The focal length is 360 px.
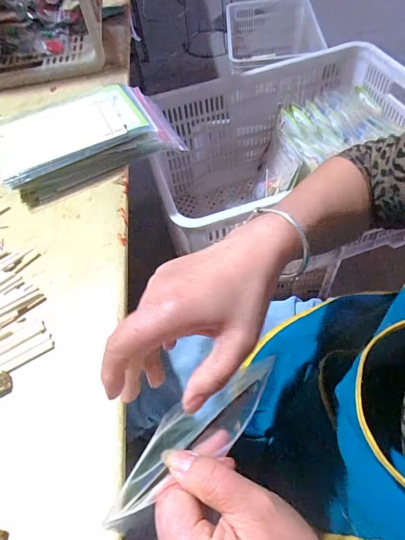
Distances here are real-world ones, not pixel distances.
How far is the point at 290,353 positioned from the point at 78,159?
0.388 m

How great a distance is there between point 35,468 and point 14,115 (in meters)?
0.619

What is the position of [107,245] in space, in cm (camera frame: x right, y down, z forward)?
(-12.2, -3.2, 46.0)

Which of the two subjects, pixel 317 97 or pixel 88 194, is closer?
pixel 88 194

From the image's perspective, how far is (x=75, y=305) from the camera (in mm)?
417

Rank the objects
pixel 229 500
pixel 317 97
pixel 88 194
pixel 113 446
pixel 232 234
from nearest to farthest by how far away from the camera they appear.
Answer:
1. pixel 229 500
2. pixel 232 234
3. pixel 113 446
4. pixel 88 194
5. pixel 317 97

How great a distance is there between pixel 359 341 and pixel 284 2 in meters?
2.176

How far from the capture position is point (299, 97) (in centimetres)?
90.2

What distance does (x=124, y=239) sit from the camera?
46.7 centimetres

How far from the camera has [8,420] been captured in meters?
0.360

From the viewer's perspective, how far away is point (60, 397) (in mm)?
365

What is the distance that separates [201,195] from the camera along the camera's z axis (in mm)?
1049

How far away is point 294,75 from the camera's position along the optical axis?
0.896 m

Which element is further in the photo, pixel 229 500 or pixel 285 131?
pixel 285 131

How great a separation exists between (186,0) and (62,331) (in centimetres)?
272.5

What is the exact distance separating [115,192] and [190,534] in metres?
0.421

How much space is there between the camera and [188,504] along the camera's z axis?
205 millimetres

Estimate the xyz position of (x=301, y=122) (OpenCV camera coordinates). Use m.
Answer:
(0.250, -0.374, 0.886)

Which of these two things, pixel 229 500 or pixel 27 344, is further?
pixel 27 344

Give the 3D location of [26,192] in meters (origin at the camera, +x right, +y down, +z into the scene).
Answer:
(-0.258, -0.115, 0.525)

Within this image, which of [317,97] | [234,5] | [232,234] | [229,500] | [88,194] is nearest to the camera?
[229,500]

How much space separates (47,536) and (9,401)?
0.415 feet

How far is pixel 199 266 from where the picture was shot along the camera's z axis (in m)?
0.251
